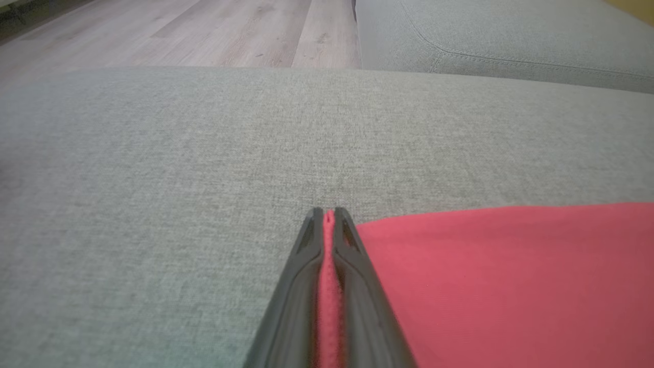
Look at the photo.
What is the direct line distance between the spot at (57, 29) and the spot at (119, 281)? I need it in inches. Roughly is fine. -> approximately 79 inches
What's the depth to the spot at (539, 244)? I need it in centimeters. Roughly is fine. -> approximately 9 centimeters
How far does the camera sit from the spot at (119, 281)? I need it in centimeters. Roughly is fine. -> approximately 8 centimeters
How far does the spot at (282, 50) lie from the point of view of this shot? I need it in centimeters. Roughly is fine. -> approximately 107 centimeters
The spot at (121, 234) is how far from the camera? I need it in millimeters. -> approximately 93 millimeters
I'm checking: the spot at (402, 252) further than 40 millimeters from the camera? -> yes
